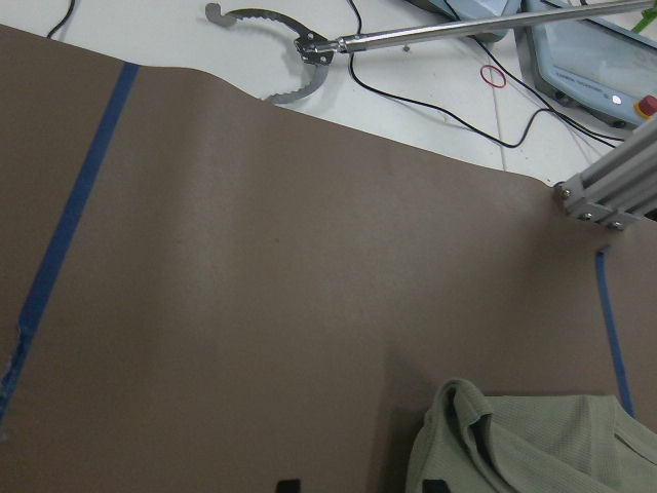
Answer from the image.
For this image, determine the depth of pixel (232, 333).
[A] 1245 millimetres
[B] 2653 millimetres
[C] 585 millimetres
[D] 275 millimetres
D
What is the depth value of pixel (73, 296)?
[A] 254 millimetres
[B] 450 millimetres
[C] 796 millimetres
A
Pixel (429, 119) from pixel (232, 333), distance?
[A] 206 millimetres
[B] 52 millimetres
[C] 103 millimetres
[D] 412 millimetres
D
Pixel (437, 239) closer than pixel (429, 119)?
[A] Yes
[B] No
A
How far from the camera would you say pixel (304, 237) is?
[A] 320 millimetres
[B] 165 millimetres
A
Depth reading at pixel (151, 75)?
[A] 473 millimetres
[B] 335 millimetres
B
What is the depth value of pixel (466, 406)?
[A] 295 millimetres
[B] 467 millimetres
A
